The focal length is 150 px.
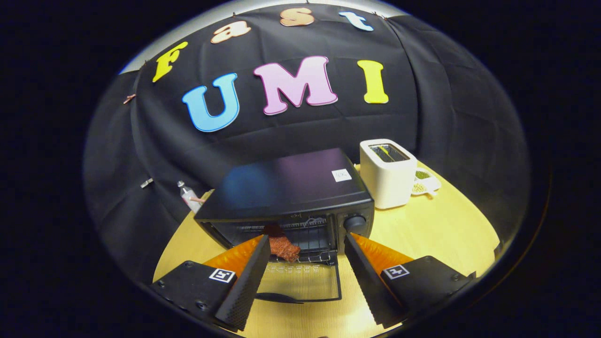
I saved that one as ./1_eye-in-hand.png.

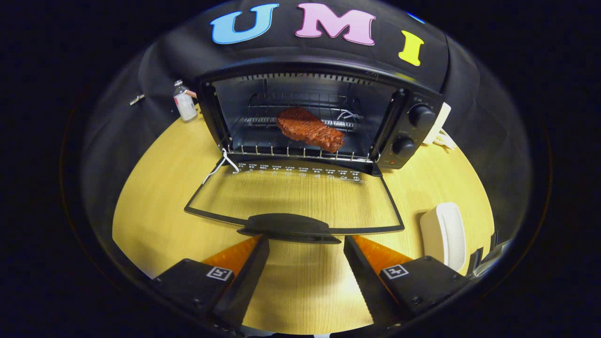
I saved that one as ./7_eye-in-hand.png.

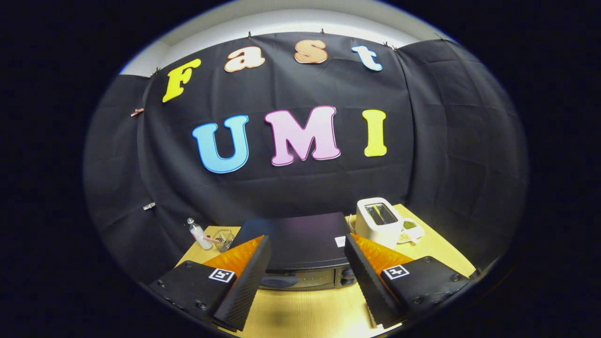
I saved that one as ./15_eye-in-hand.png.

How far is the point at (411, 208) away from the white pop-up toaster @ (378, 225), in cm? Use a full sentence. As the crow flies, the point at (411, 208) to the white pop-up toaster @ (378, 225) is 78.1 centimeters.
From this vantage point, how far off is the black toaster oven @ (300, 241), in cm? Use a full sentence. Measured from the camera, the black toaster oven @ (300, 241) is 33.3 centimeters away.
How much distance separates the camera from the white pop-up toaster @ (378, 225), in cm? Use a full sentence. In this image, the depth of the white pop-up toaster @ (378, 225) is roughly 38.9 centimeters.
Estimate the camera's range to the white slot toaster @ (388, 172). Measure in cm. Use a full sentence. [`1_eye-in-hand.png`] The white slot toaster @ (388, 172) is at a depth of 31.8 centimeters.
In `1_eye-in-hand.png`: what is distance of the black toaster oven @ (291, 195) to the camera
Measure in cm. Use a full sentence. The distance from the camera to the black toaster oven @ (291, 195) is 23.4 centimeters.
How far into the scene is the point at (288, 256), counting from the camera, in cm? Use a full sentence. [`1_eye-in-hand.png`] Along the camera's viewing axis, the point at (288, 256) is 24.4 centimeters out.
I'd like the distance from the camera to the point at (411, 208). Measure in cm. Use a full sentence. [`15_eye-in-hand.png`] The distance between the lens and the point at (411, 208) is 91.5 centimeters.
